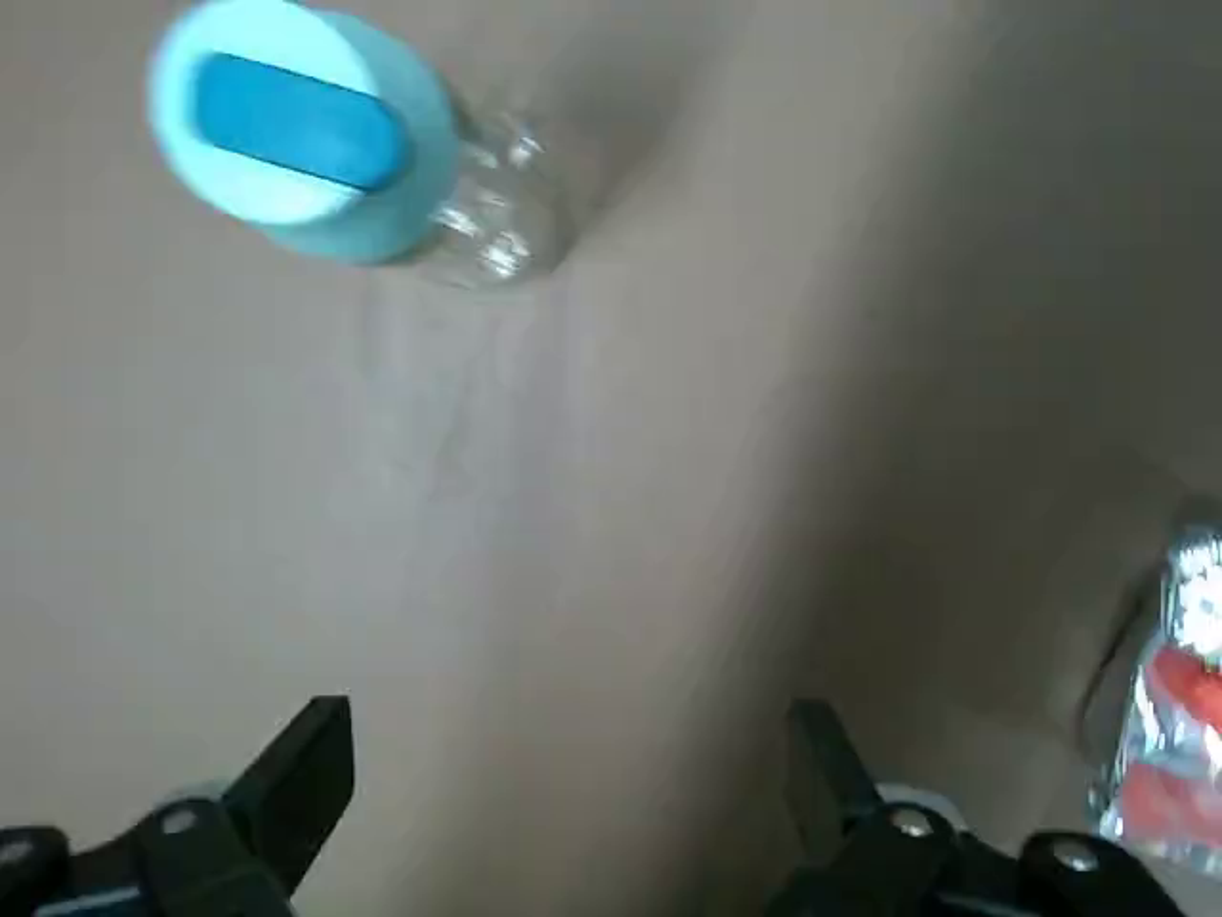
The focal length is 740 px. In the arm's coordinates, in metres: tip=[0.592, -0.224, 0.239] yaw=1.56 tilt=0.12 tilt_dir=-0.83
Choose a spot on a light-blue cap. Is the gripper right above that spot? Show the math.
Light-blue cap: at (287, 123)
Where the gripper would land: (647, 470)
Gap right in the image ≈ -0.078 m
Gap up in the image ≈ 0.128 m
Image right, in the arm's axes = (cos(yaw), sin(yaw)) = (cos(1.56), sin(1.56)) = (0.011, 1.000)
Image up, in the arm's axes = (-sin(yaw), cos(yaw)) = (-1.000, 0.011)
Move = gap right · image right + gap up · image up = -0.078 · (0.011, 1.000) + 0.128 · (-1.000, 0.011) = (-0.129, -0.077) m
Goal = tip + move = (0.592, -0.224) + (-0.129, -0.077) = (0.463, -0.301) m
Length of the move = √((-0.129)² + (-0.077)²) = 0.150 m
Lined up (within 0.02 m)? 0.150 ≥ 0.02, so no
